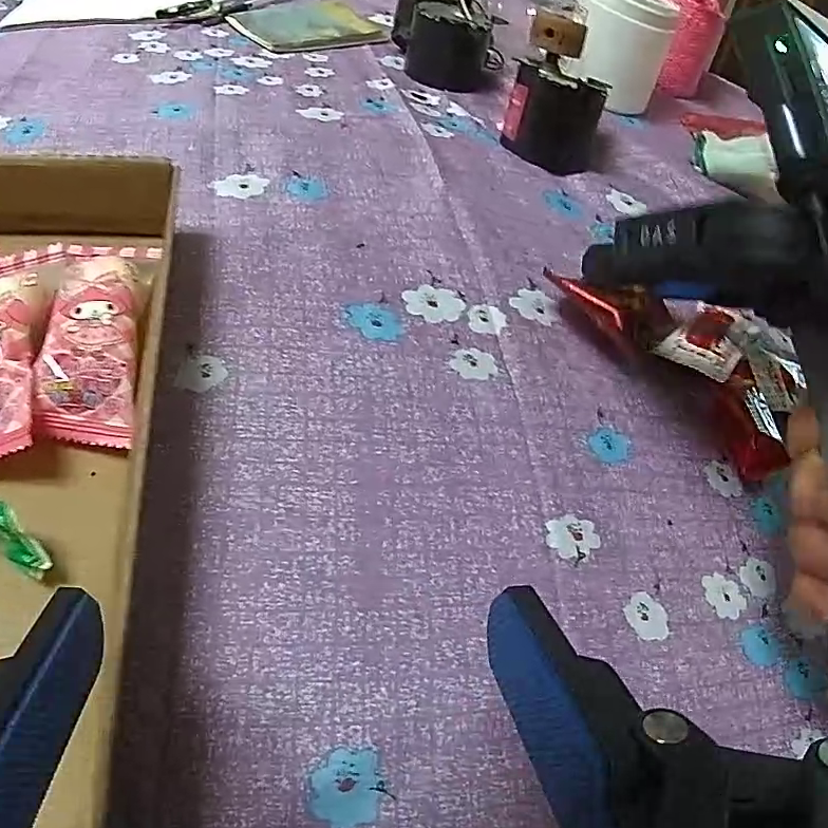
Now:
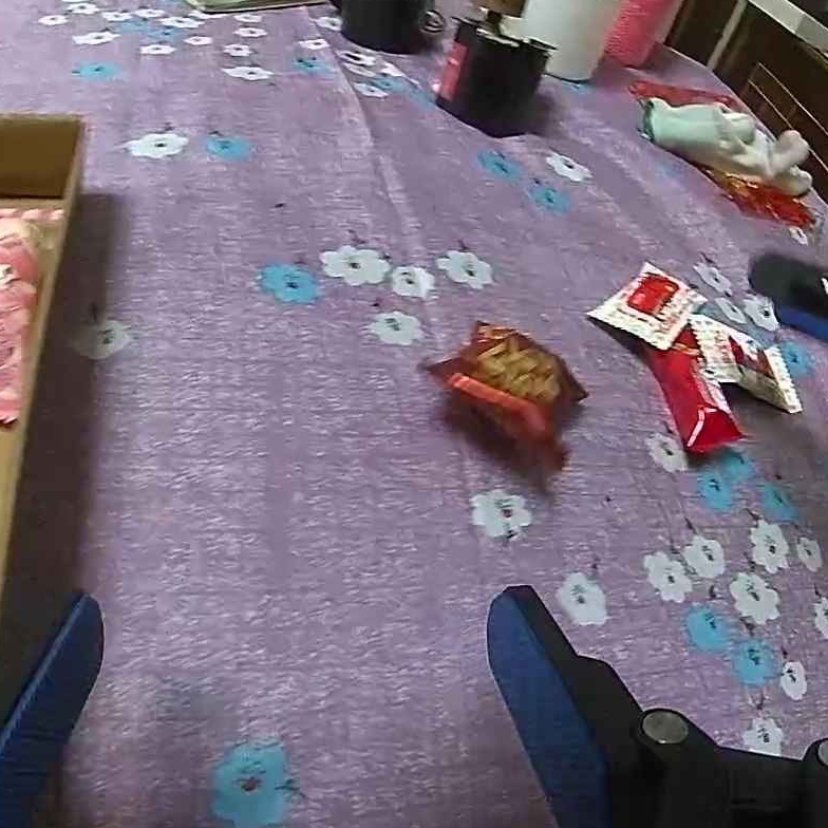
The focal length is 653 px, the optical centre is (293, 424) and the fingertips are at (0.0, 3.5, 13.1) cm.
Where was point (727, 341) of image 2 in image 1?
[779, 371]
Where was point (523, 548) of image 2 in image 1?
[592, 569]
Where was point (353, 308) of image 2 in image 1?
[433, 345]
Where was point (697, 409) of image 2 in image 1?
[751, 437]
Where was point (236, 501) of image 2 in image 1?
[330, 525]
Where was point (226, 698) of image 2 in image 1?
[324, 706]
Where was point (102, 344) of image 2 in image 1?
[202, 378]
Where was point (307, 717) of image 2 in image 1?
[398, 724]
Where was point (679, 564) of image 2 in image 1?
[734, 584]
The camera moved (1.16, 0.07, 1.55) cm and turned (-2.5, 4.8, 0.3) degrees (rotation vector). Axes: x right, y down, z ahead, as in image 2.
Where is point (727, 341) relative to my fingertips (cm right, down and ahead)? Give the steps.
Same point in image 1: (779, 371)
Lens distortion: too large to triangulate
Depth: about 24.5 cm
Right of the camera: about 19.5 cm
Down from the camera: about -3.7 cm
Offset = (right, down, depth) - fingertips = (19.5, -3.7, 24.5) - (0.0, 3.5, 13.1) = (19.5, -7.2, 11.4) cm
Between the fingers? no
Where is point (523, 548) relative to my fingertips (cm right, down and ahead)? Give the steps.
Same point in image 1: (592, 569)
Lens distortion: too large to triangulate
Depth: about 18.9 cm
Right of the camera: about 7.1 cm
Down from the camera: about 3.8 cm
Offset = (right, down, depth) - fingertips = (7.1, 3.8, 18.9) - (0.0, 3.5, 13.1) = (7.1, 0.3, 5.8) cm
Between the fingers? no
